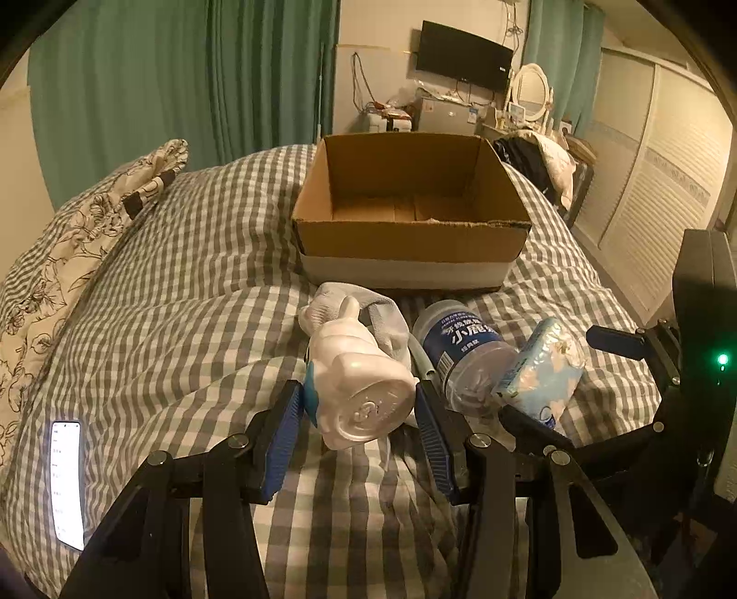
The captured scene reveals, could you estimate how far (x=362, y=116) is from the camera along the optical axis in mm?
1687

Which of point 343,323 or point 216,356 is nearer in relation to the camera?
point 343,323

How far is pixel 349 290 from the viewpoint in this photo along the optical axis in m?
0.194

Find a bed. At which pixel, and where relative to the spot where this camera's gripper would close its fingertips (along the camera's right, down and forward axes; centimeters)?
(194, 258), offset (-21.2, -10.8, 18.9)

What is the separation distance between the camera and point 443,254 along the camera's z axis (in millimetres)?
241

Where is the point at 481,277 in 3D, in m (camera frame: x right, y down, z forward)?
(0.124, -0.038, 0.264)

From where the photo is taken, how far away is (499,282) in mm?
272

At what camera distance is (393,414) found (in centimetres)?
11.2

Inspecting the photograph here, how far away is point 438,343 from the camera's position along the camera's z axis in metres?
0.201

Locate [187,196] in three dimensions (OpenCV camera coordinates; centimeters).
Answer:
(-27.5, -19.1, 36.9)

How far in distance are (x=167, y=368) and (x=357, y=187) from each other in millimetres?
333

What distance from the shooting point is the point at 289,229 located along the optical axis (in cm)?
32.4

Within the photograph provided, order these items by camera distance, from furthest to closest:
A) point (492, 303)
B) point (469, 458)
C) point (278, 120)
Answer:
1. point (278, 120)
2. point (492, 303)
3. point (469, 458)

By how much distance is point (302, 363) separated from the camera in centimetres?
19.5

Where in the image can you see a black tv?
[463, 55]

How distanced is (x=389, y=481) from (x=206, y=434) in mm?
107

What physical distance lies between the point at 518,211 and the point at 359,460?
0.250 metres

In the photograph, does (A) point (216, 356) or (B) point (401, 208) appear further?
(B) point (401, 208)

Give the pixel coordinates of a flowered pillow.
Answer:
(69,258)

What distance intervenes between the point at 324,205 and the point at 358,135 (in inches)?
4.14

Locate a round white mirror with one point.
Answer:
[530, 90]
